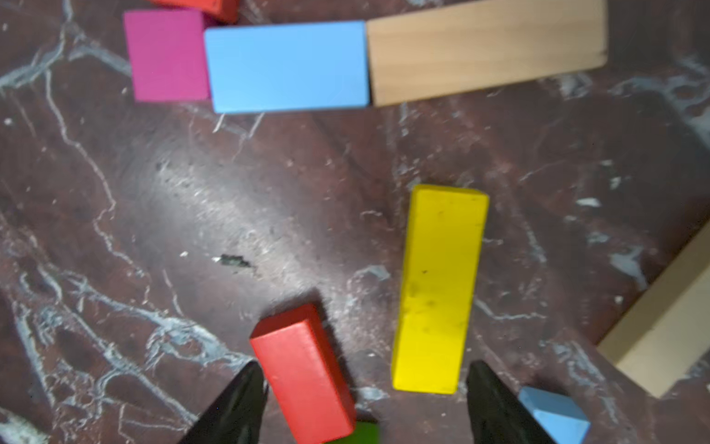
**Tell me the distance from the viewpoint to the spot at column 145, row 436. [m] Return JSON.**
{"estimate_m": 0.180}

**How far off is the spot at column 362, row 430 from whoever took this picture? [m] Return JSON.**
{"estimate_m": 0.169}

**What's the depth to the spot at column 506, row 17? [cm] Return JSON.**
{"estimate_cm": 11.0}

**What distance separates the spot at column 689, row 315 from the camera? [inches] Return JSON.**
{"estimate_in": 5.5}

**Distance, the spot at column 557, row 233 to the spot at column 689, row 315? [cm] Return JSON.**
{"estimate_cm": 6.6}

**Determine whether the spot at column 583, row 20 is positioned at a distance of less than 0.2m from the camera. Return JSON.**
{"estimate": true}

